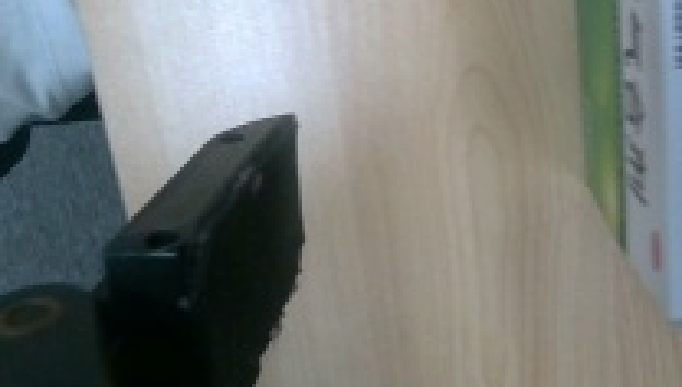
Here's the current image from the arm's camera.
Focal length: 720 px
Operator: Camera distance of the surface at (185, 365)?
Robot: The depth is 76 mm.
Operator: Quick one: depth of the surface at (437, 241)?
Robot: Approximately 257 mm.
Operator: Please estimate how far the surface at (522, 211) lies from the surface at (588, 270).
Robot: Roughly 34 mm.
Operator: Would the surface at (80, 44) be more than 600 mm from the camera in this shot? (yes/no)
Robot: no
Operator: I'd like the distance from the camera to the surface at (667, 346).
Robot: Maybe 261 mm.
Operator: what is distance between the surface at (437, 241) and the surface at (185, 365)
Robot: Close to 188 mm.
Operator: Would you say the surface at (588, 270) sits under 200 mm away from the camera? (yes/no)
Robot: no
